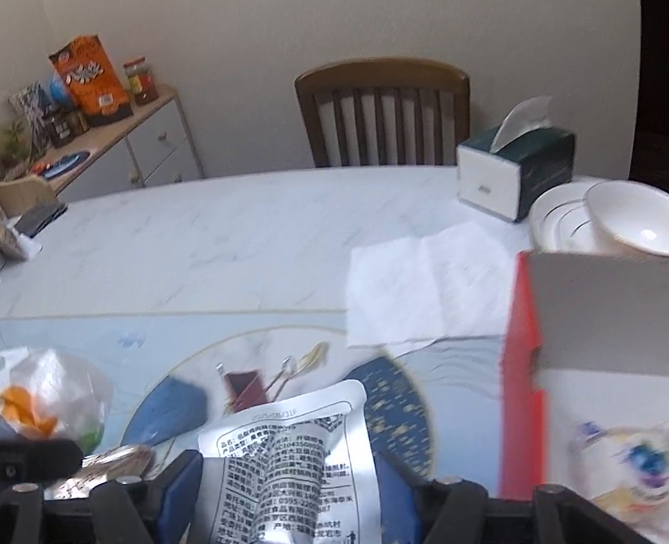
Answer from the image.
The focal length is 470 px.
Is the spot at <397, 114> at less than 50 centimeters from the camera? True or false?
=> False
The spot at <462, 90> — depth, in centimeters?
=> Approx. 104.0 centimeters
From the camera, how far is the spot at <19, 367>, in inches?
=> Approx. 6.9 inches
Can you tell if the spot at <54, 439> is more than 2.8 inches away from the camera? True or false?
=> True
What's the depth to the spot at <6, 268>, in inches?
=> Approx. 25.3 inches
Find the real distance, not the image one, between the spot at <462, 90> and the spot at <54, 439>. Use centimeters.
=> Approx. 109.3 centimeters
